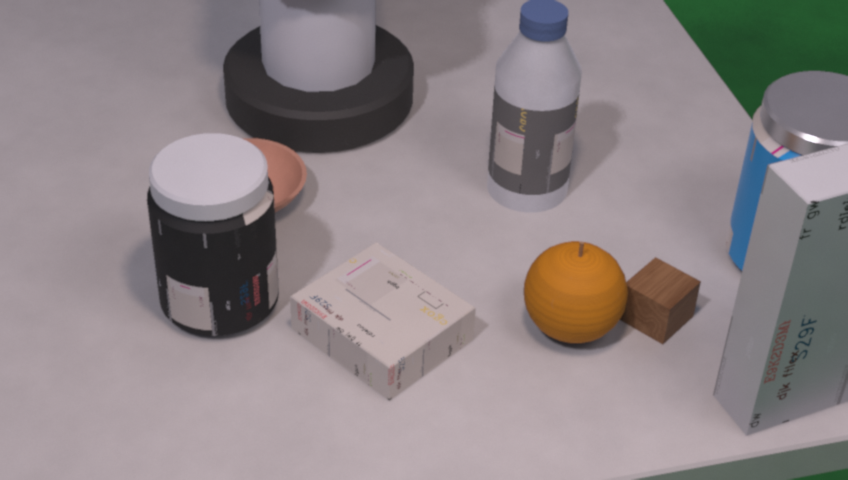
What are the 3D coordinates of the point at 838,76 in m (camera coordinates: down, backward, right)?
(-0.100, -0.849, 0.255)

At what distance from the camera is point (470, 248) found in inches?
35.37

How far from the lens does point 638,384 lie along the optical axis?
0.809 meters

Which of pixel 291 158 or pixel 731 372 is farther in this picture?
pixel 291 158

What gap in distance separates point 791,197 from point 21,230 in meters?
0.493

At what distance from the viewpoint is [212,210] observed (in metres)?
0.764

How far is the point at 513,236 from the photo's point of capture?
35.79 inches

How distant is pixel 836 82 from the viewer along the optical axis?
0.844 metres

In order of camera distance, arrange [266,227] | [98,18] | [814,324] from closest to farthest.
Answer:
[814,324], [266,227], [98,18]

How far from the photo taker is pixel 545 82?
0.865 meters

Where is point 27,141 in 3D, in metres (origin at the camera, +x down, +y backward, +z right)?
(-0.069, -0.973, -0.279)

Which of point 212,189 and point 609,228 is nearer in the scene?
point 212,189

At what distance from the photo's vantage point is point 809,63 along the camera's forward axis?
2.320 m

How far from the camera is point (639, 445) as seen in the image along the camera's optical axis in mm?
773

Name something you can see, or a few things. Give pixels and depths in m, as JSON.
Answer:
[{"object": "bottle", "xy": [534, 112], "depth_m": 0.876}, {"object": "box", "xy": [382, 319], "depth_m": 0.804}]

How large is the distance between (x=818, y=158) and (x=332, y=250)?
1.071 feet

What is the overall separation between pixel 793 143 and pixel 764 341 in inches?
5.31

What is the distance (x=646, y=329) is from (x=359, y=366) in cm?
17.8
